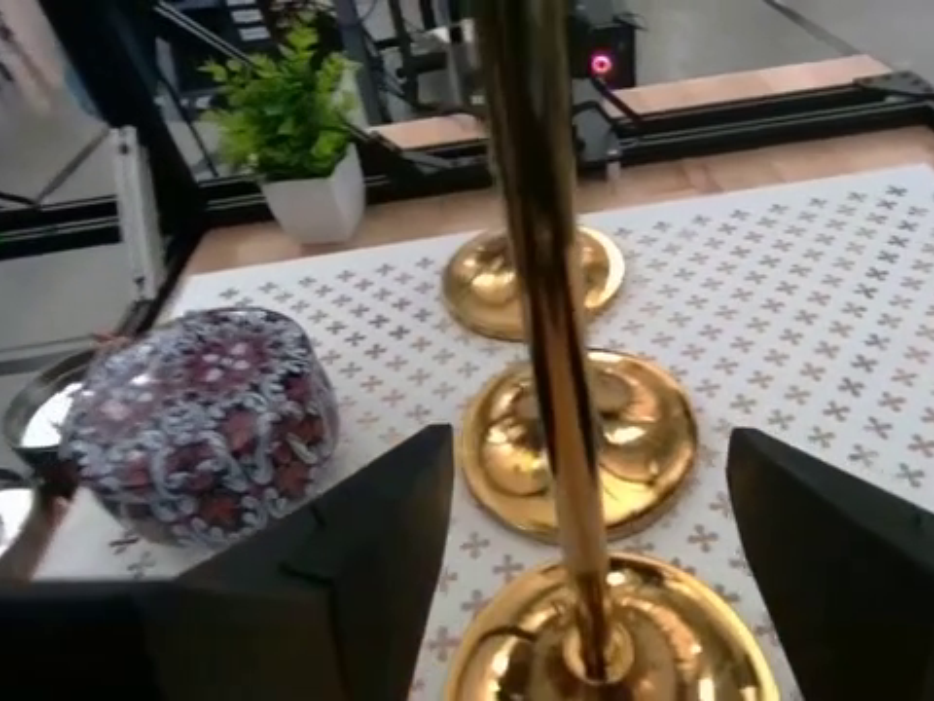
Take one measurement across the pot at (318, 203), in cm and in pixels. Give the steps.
Actual size ≈ 8.0 cm
Edge pixels: (280, 223), (364, 186)
Size in pixels = √((364 − 280)² + (223 − 186)²) = 92 px
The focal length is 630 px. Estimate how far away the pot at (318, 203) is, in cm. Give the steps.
Distance = focal length × actual size / size in pixels = 630 × 8.0 / 92 = 54.8 cm
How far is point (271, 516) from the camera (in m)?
0.156
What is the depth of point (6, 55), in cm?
389.2
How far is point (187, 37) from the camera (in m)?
0.504
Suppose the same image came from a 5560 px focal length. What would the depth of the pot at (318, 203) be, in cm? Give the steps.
Distance = focal length × actual size / size in pixels = 5560 × 8.0 / 92 = 483.5 cm
